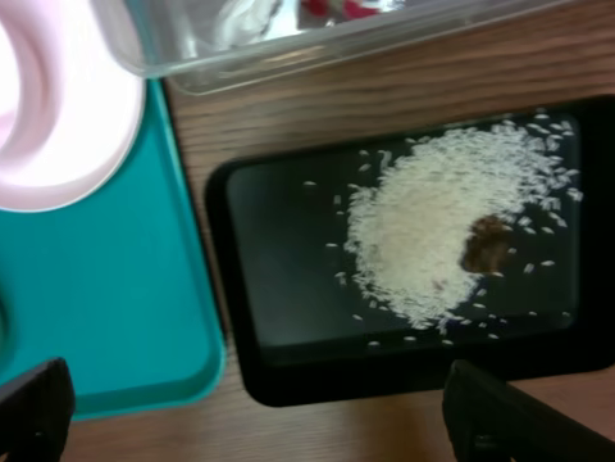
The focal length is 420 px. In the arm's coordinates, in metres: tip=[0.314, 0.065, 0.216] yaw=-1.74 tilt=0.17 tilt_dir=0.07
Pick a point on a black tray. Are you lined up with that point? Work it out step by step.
Black tray: pixel (318, 354)
Spot straight below the gripper: (271, 198)
Gap right in the picture ~ 0.039 m
Gap up in the picture ~ -0.130 m
Picture right, in the arm's axes = (cos(yaw), sin(yaw)) = (cos(-1.74), sin(-1.74)) = (-0.168, -0.986)
Picture up, in the arm's axes = (-sin(yaw), cos(yaw)) = (0.986, -0.168)
Move = gap right * picture right + gap up * picture up = 0.039 * (-0.168, -0.986) + (-0.130) * (0.986, -0.168) = (-0.135, -0.017) m
Target = tip + move = (0.314, 0.065) + (-0.135, -0.017) = (0.179, 0.048) m
Length of the move = sqrt((-0.135)**2 + (-0.017)**2) = 0.136 m
Lined up (within 0.02 m)? 0.136 >= 0.02, so no
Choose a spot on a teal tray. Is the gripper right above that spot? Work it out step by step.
Teal tray: pixel (90, 267)
Spot straight below the gripper: (271, 198)
Gap right in the picture ~ -0.145 m
Gap up in the picture ~ -0.057 m
Picture right, in the arm's axes = (cos(yaw), sin(yaw)) = (cos(-1.74), sin(-1.74)) = (-0.168, -0.986)
Picture up, in the arm's axes = (-sin(yaw), cos(yaw)) = (0.986, -0.168)
Move = gap right * picture right + gap up * picture up = -0.145 * (-0.168, -0.986) + (-0.057) * (0.986, -0.168) = (-0.032, 0.153) m
Target = tip + move = (0.314, 0.065) + (-0.032, 0.153) = (0.282, 0.218) m
Length of the move = sqrt((-0.032)**2 + 0.153**2) = 0.156 m
Lined up (within 0.02 m)? 0.156 >= 0.02, so no
